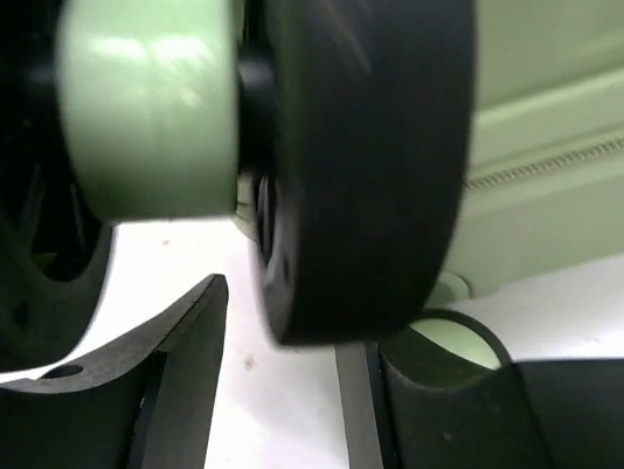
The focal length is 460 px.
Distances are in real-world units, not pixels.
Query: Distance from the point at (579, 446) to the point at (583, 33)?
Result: approx. 10.5 centimetres
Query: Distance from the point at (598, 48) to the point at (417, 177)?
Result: approx. 8.9 centimetres
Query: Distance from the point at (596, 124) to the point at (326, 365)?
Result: approx. 16.3 centimetres
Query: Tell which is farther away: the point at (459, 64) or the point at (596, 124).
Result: the point at (596, 124)
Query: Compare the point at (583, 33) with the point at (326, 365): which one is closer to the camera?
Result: the point at (583, 33)
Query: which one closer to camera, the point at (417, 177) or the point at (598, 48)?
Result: the point at (417, 177)
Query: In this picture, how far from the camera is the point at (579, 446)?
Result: approx. 3.1 centimetres
